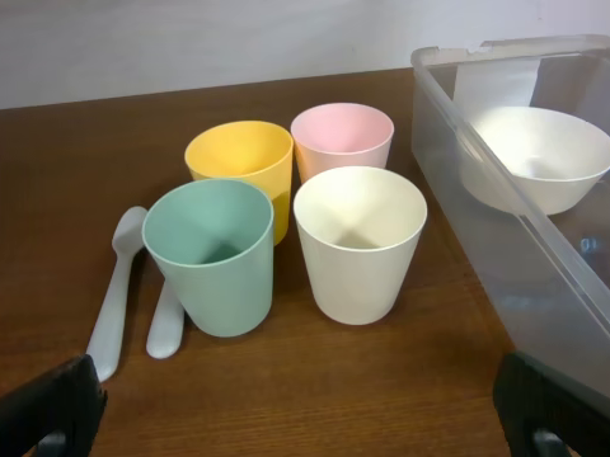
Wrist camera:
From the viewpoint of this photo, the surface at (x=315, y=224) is 27 cm away.
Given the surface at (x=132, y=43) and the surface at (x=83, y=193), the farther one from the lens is the surface at (x=132, y=43).
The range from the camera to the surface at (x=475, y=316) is 28 cm.
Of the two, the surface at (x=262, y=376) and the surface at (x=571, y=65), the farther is the surface at (x=571, y=65).
